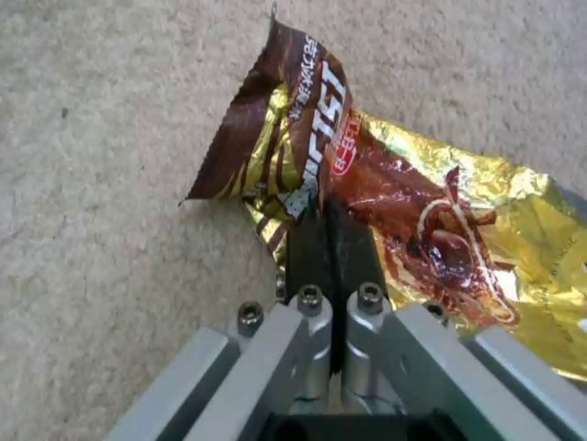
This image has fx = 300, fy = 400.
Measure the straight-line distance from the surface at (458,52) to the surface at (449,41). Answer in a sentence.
Measured point to point, the surface at (458,52) and the surface at (449,41) are 7 mm apart.
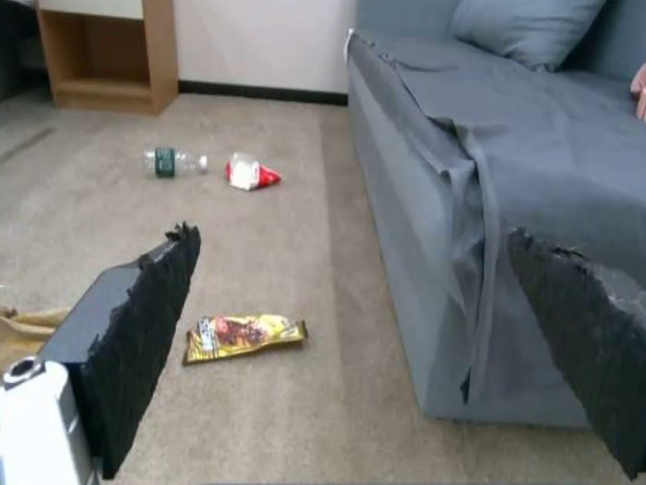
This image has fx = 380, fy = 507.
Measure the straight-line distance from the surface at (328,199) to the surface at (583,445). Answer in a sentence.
Measured point to point, the surface at (328,199) and the surface at (583,445) are 713 mm apart.
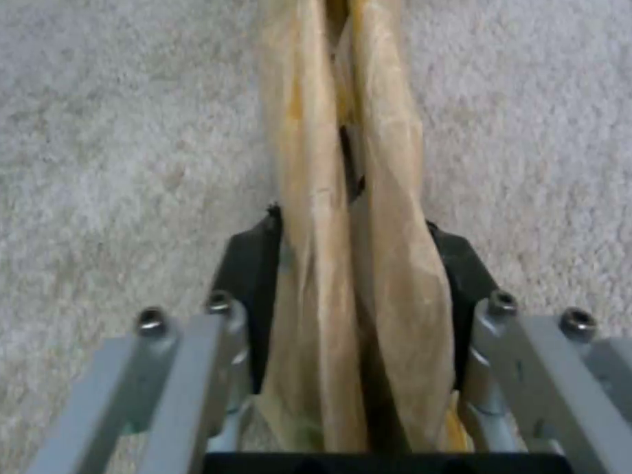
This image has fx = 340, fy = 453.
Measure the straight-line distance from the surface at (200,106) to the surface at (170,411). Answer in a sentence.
Measured point to point, the surface at (200,106) and the surface at (170,411) are 152 mm apart.
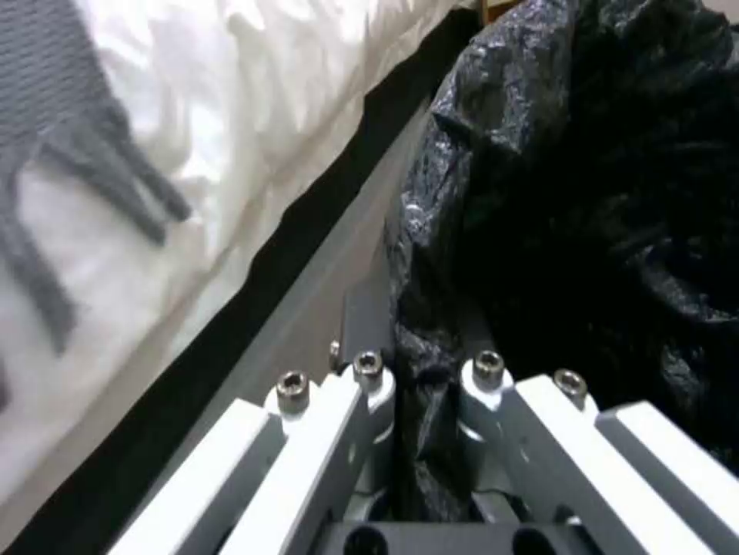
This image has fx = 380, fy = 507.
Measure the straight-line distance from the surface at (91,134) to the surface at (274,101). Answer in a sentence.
Measured point to point, the surface at (91,134) and the surface at (274,101) are 188 mm apart.
